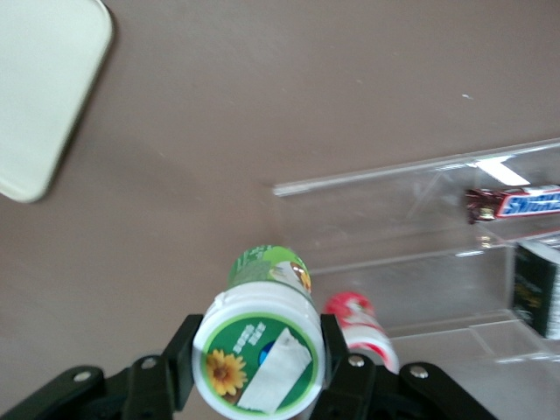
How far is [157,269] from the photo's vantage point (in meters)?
0.451

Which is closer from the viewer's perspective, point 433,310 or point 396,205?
point 396,205

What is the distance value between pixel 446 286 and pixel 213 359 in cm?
39.3

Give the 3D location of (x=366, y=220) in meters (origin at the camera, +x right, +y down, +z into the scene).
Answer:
(0.103, 0.012, 0.424)

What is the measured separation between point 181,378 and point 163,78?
0.365 m

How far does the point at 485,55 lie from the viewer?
375mm

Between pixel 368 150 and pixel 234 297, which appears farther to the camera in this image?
pixel 368 150

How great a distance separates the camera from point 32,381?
19.70 inches

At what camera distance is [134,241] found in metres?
0.442

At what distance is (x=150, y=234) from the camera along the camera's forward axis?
1.441ft

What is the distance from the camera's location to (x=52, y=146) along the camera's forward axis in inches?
16.27

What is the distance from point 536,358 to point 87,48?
0.597 metres

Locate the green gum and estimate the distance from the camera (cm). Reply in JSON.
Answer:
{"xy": [262, 349], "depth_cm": 13.0}

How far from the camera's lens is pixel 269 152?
40.9cm

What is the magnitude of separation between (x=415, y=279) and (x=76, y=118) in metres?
0.470

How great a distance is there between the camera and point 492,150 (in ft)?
1.307

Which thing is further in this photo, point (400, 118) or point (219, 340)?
point (400, 118)

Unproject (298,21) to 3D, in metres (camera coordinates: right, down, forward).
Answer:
(0.016, -0.211, 0.373)
